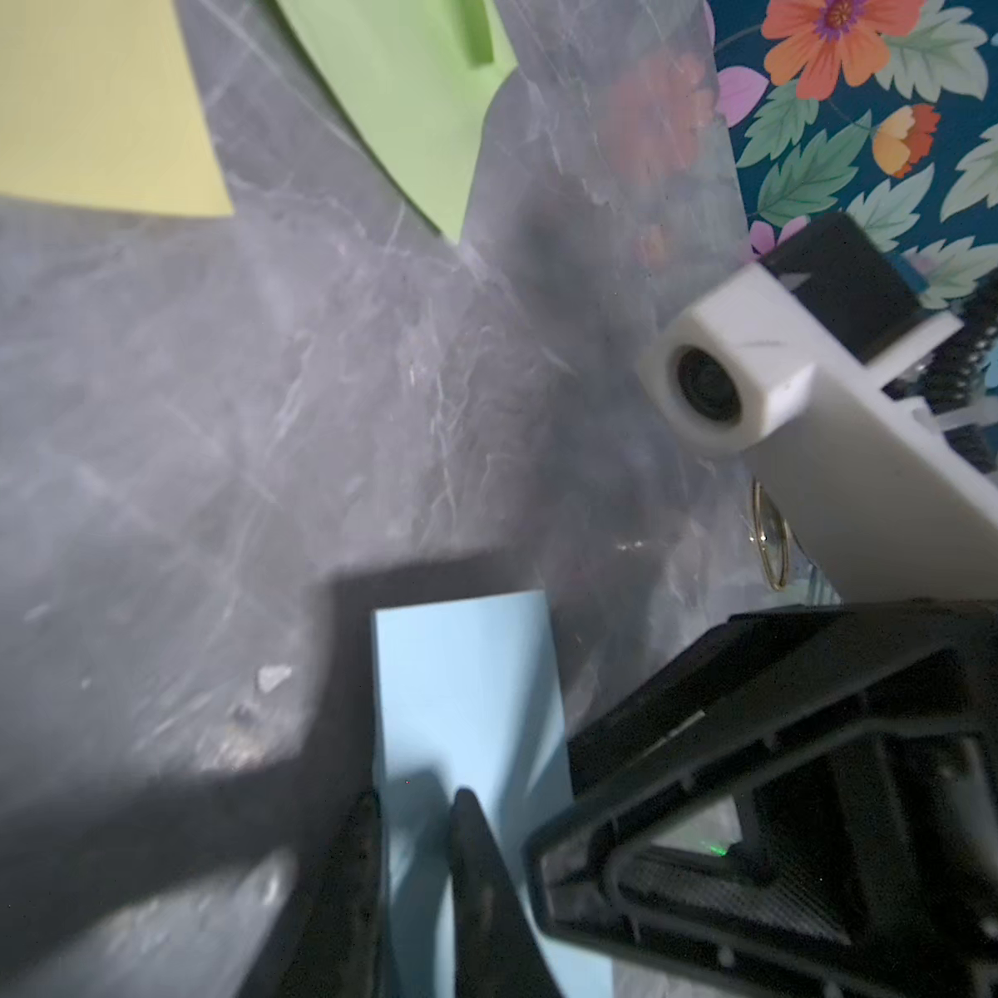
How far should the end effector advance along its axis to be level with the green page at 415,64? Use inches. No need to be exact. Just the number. 3
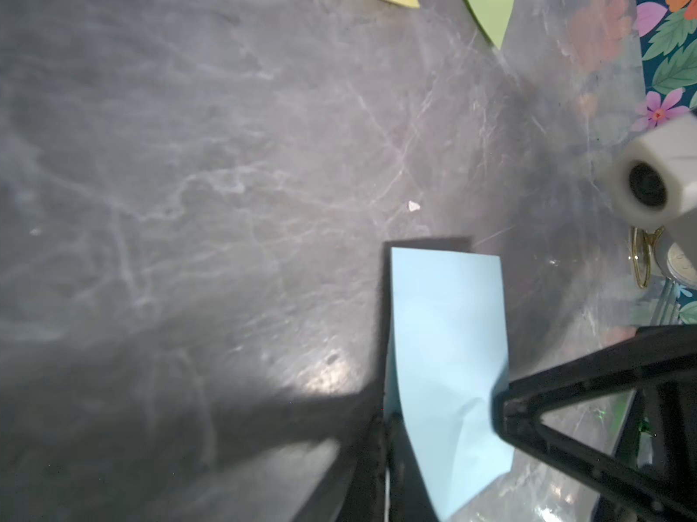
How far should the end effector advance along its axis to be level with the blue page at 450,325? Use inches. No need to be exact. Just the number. 1
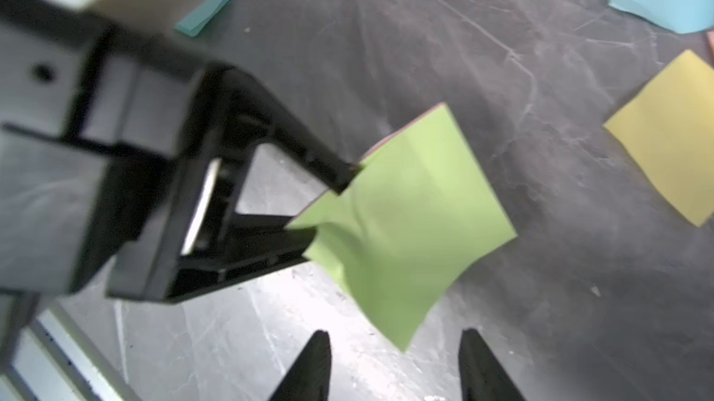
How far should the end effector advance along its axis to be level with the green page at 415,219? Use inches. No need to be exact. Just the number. 2
